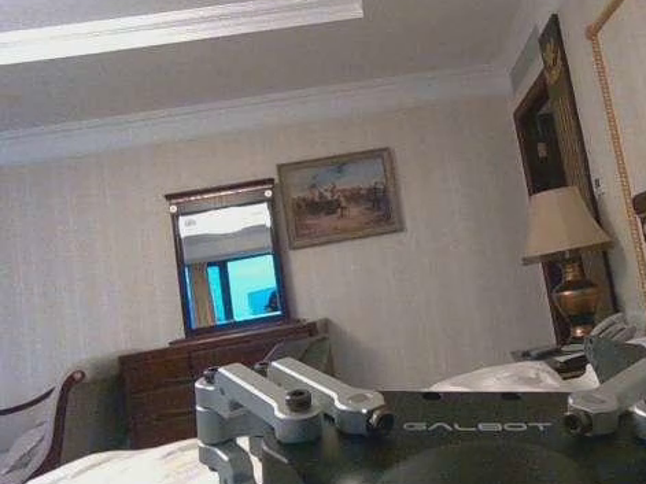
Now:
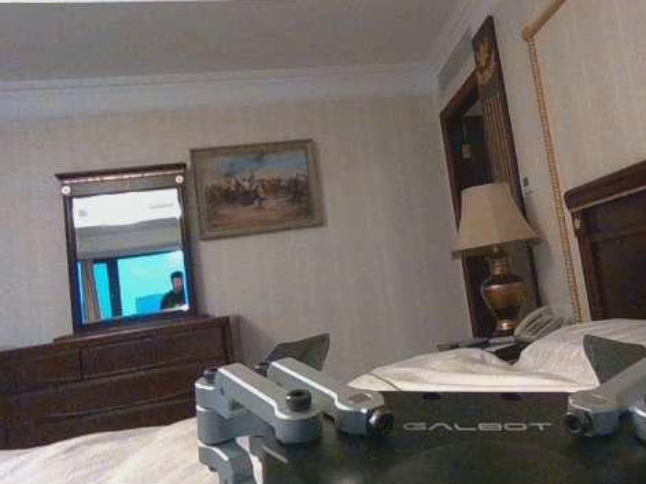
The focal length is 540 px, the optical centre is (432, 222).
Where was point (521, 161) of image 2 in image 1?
[592, 162]
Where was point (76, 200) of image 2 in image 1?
[181, 218]
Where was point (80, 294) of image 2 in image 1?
[189, 301]
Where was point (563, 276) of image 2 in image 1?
[637, 281]
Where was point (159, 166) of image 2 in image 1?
[251, 182]
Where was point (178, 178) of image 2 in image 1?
[268, 193]
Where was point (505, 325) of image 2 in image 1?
[579, 332]
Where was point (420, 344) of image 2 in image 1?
[498, 351]
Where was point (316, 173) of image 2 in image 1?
[393, 180]
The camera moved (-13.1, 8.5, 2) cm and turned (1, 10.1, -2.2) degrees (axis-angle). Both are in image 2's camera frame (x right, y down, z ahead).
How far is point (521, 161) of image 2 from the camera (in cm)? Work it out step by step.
Match in image 1: (592, 162)
Lens distortion: small
With the camera's turn undone = (592, 162) rotated by (-1, -10.1, 2.2) degrees = (494, 178)
Parallax in x = 494 - 521 = -27 px
Pixels from centre = 494 - 432 = 62 px
Depth = (focal length × move right - pixels from centre × move ahead) / parallax = (540 × (-13.1) - 62 × 2) / (-27) = (-7074 - 124) / (-27) = -7198 / (-27) = 266.6 cm
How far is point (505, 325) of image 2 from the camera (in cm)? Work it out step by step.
Match in image 1: (579, 332)
Lens distortion: small
With the camera's turn undone = (579, 332) rotated by (-1, -10.1, 2.2) degrees = (476, 342)
Parallax in x = 476 - 505 = -29 px
Pixels from centre = 476 - 432 = 44 px
Depth = (focal length × move right - pixels from centre × move ahead) / parallax = (540 × (-13.1) - 44 × 2) / (-29) = (-7074 - 88) / (-29) = -7162 / (-29) = 247.0 cm
